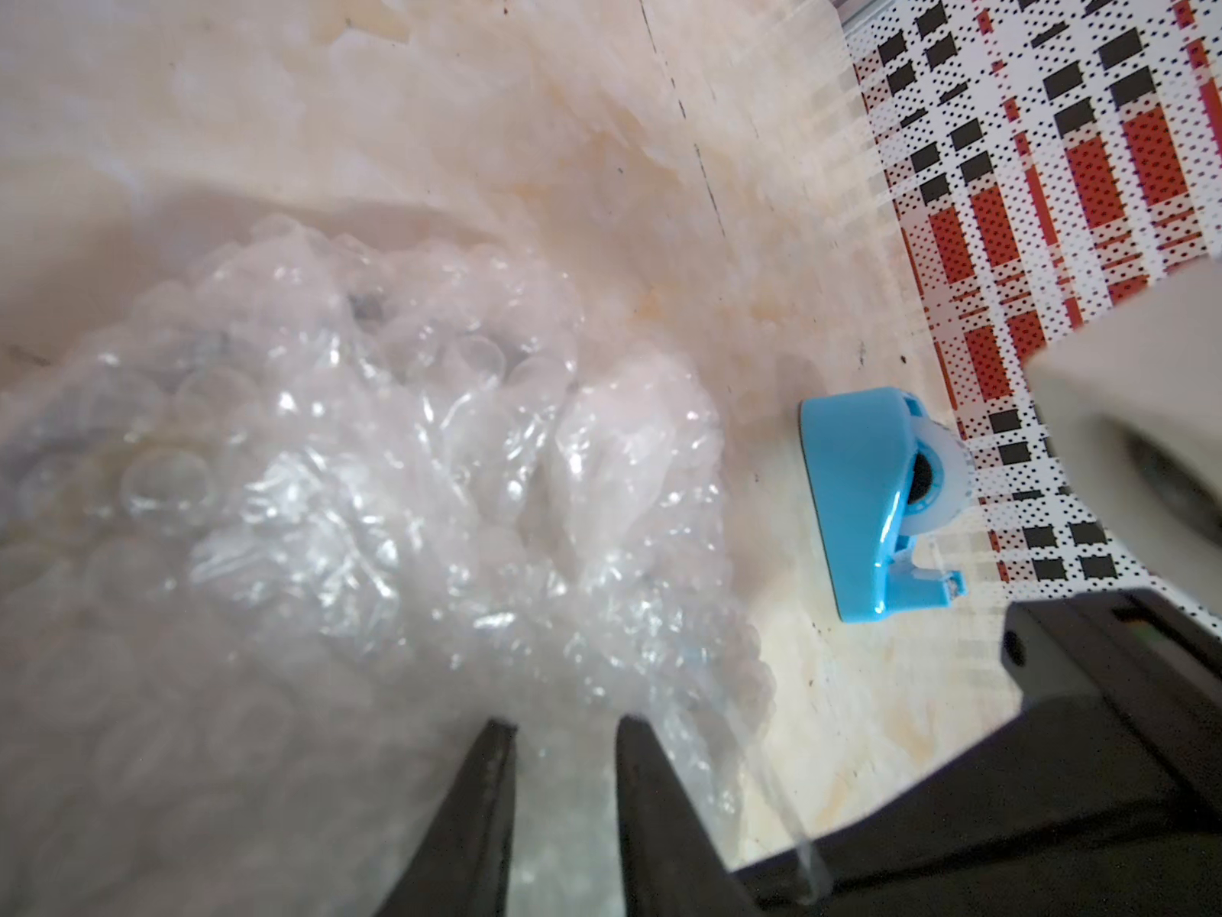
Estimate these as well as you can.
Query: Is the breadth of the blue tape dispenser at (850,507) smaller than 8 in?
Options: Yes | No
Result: Yes
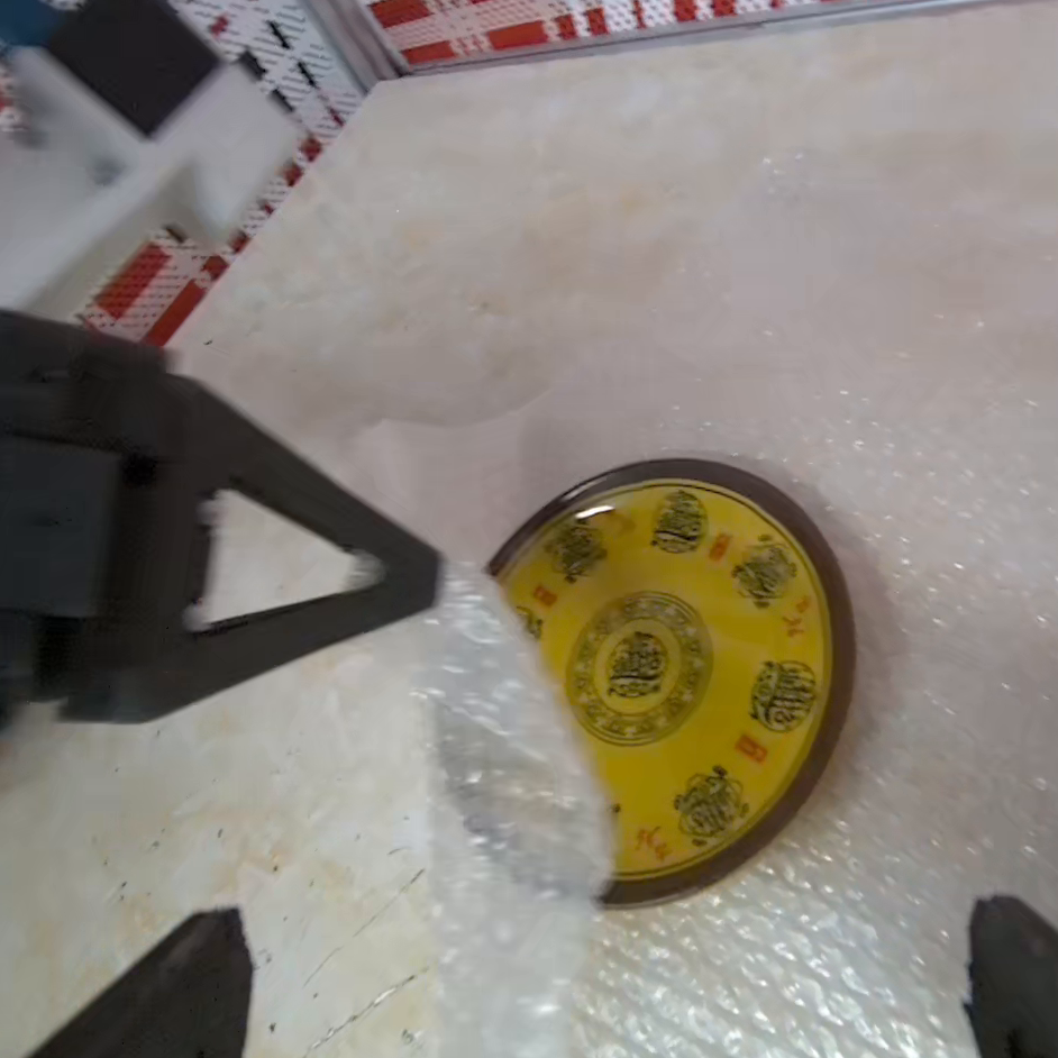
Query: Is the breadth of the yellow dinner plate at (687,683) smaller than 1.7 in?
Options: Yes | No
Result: No
